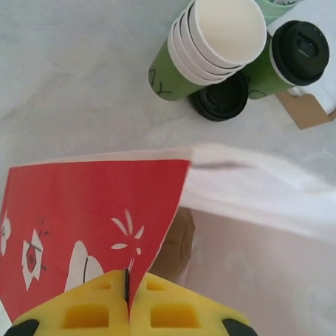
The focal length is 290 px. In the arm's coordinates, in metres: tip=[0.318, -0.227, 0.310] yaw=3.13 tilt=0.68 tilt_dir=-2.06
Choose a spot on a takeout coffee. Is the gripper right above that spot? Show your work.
Takeout coffee: at (291, 60)
Spot straight below the gripper: (48, 236)
Gap right in the image: about 0.284 m
Gap up in the image: about 0.220 m
Image right, in the arm's axes = (cos(yaw), sin(yaw)) = (cos(3.13), sin(3.13)) = (-1.000, 0.012)
Image up, in the arm's axes = (-sin(yaw), cos(yaw)) = (-0.012, -1.000)
Move = gap right * image right + gap up * image up = 0.284 * (-1.000, 0.012) + 0.220 * (-0.012, -1.000) = (-0.287, -0.217) m
New position = tip + move = (0.318, -0.227) + (-0.287, -0.217) = (0.031, -0.444) m
Length of the move = sqrt((-0.287)^2 + (-0.217)^2) = 0.360 m
Lined up (within 0.02 m)? 0.360 >= 0.02, so no
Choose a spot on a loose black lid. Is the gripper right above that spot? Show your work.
Loose black lid: at (221, 98)
Spot straight below the gripper: (48, 236)
Gap right in the image: about 0.252 m
Gap up in the image: about 0.204 m
Image right, in the arm's axes = (cos(yaw), sin(yaw)) = (cos(3.13), sin(3.13)) = (-1.000, 0.012)
Image up, in the arm's axes = (-sin(yaw), cos(yaw)) = (-0.012, -1.000)
Move = gap right * image right + gap up * image up = 0.252 * (-1.000, 0.012) + 0.204 * (-0.012, -1.000) = (-0.254, -0.201) m
New position = tip + move = (0.318, -0.227) + (-0.254, -0.201) = (0.064, -0.428) m
Length of the move = sqrt((-0.254)^2 + (-0.201)^2) = 0.324 m
Lined up (within 0.02 m)? 0.324 >= 0.02, so no
